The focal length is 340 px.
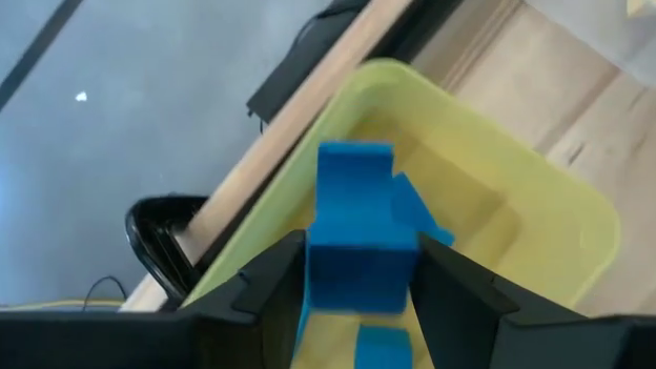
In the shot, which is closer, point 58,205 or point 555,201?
point 555,201

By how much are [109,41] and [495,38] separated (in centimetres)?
141.6

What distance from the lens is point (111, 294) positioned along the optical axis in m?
1.166

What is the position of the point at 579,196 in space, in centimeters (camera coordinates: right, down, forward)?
(10.1, 0.5, 13.4)

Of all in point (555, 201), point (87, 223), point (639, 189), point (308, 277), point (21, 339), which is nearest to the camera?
point (21, 339)

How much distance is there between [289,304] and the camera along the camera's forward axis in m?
0.073

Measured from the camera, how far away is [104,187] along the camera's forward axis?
46.99 inches

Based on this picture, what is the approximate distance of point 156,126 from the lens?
1175 mm

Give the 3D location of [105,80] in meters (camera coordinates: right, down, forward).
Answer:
(-0.796, -0.372, 1.216)

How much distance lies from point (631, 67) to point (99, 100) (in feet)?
4.739

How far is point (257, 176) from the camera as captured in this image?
221mm

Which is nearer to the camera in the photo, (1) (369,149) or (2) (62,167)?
(1) (369,149)

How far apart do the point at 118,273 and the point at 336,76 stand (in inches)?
49.58

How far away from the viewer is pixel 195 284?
19.5cm

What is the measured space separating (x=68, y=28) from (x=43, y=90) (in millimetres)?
247

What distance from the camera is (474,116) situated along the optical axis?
136mm

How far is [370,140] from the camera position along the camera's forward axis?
208 mm

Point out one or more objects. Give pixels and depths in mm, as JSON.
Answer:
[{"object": "blue block", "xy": [354, 243], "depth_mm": 89}]
